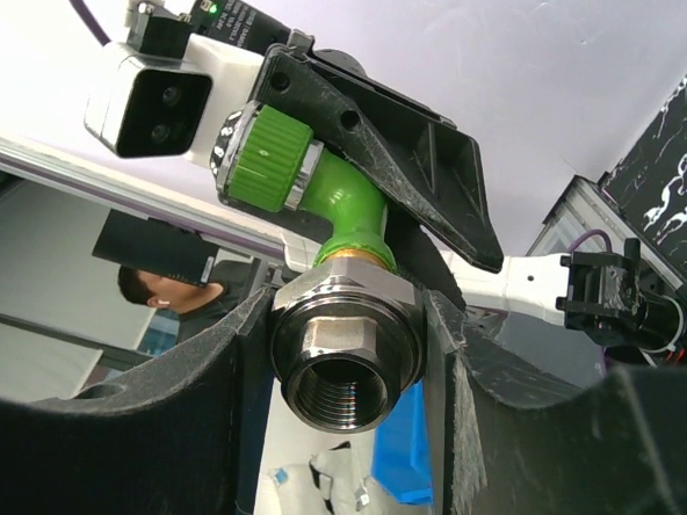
Prompt: width check, the silver hexagonal threaded fitting located at [348, 334] vs 1 inch: is it wider
Response: Yes

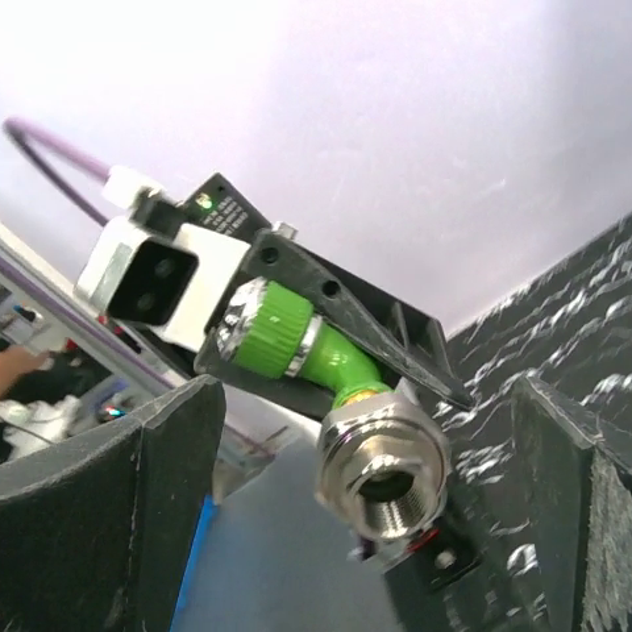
Prompt: width check, the fitting located at [383, 448] vs 3 inches: is it wider
Response: No

